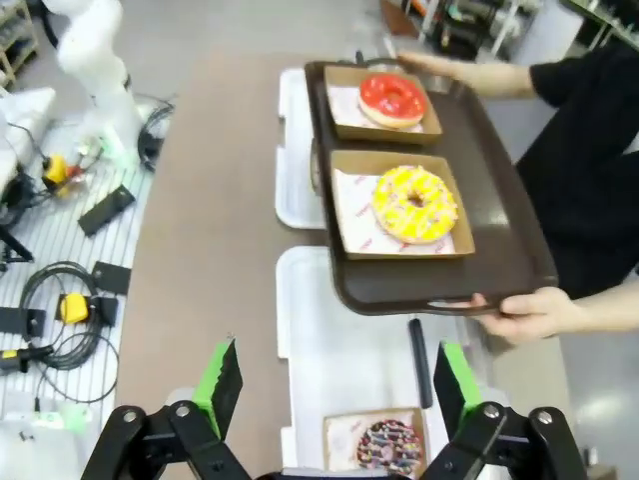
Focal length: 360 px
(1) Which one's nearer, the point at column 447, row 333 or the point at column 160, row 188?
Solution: The point at column 447, row 333
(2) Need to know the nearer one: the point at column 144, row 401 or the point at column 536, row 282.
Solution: The point at column 536, row 282
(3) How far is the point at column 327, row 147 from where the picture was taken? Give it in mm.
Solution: About 439 mm
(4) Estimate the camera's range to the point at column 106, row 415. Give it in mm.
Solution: About 554 mm
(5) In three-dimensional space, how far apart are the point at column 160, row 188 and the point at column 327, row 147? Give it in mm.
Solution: About 374 mm
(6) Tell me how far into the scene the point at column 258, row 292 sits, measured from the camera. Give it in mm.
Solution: About 566 mm
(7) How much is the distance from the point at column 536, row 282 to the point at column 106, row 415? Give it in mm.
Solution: About 750 mm
